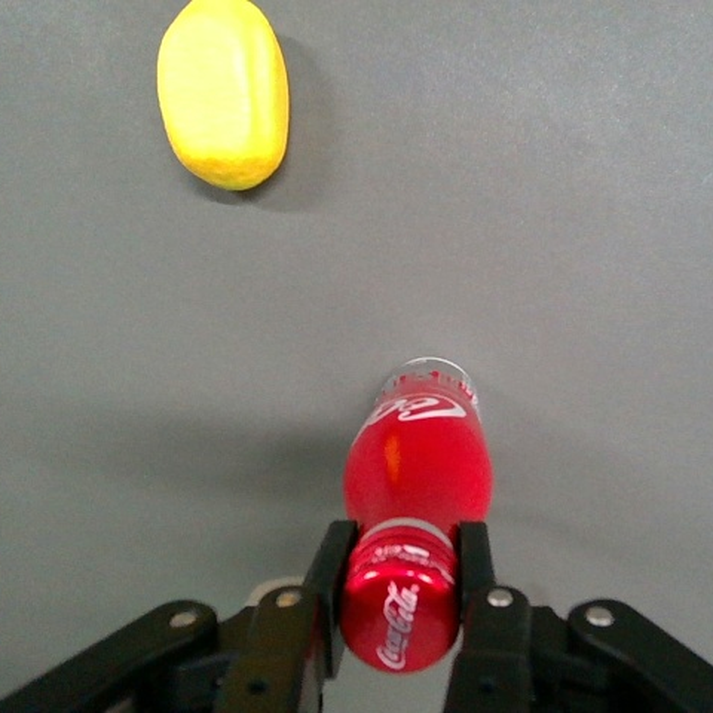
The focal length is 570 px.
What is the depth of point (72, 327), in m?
0.290
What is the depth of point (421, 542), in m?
0.114
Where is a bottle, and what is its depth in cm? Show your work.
Location: (418, 476)
Opposite edges: (349, 513), (484, 517)
Apparent span = √((484 - 349)² + (517 - 513)²) = 135 px
True span ≈ 3.6 cm
Distance = focal length · true span / apparent span = 570 · 3.6 / 135 = 15.2 cm
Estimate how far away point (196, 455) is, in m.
0.302
